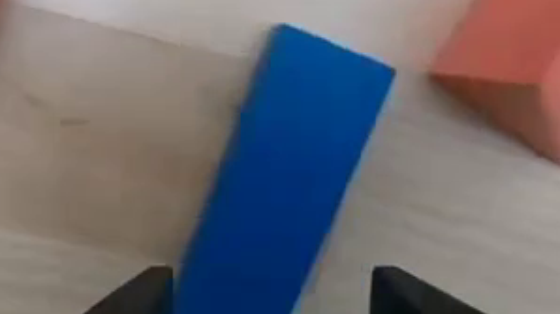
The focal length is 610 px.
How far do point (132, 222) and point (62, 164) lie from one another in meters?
0.020

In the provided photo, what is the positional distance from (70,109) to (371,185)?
0.225 feet

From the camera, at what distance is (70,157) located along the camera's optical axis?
0.421 ft

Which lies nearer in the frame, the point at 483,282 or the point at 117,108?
the point at 117,108

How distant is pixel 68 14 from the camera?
12.3 centimetres

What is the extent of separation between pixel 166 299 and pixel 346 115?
51 mm

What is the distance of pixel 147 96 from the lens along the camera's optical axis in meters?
0.129

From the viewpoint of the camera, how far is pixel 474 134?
14.2cm

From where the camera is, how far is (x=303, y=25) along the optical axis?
5.16 inches

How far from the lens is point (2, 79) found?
0.404 ft

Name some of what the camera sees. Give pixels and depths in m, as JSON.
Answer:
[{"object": "blue bar", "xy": [280, 196], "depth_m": 0.121}]

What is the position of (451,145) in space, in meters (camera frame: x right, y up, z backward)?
(0.038, 0.002, -0.141)

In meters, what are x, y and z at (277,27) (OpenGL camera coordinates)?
(-0.001, 0.025, -0.120)

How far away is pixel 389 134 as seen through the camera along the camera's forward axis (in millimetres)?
139

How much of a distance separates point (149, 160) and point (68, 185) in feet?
0.061

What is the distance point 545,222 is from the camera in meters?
0.148

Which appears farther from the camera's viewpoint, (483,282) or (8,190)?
(483,282)

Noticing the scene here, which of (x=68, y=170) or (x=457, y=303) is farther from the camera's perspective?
(x=68, y=170)
